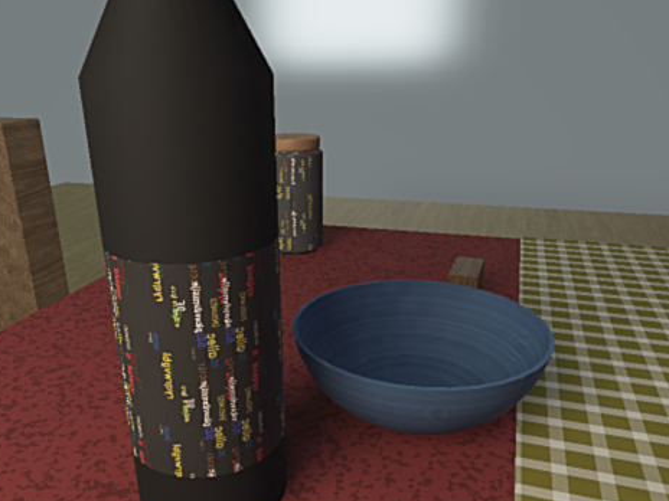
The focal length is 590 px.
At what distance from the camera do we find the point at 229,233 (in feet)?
0.852

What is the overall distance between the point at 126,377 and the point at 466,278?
38.6cm

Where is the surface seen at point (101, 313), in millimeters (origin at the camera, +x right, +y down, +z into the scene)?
(-238, 64, 585)

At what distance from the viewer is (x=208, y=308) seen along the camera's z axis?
0.866ft

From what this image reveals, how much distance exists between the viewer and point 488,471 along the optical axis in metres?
0.359

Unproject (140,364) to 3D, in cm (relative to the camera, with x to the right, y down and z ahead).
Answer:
(-9.4, 5.5, 27.6)

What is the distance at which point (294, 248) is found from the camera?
0.757m

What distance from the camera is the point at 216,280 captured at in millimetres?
262

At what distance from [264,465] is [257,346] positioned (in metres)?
0.072

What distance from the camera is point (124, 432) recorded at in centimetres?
39.1

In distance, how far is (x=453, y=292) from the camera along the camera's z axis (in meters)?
0.488

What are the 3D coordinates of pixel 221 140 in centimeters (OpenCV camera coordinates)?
(-4.7, -4.6, 24.7)

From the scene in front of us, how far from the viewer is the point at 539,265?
0.725 meters

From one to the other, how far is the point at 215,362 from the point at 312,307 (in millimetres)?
183

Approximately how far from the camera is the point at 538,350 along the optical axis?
16.13 inches

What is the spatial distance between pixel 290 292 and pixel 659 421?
36.1cm
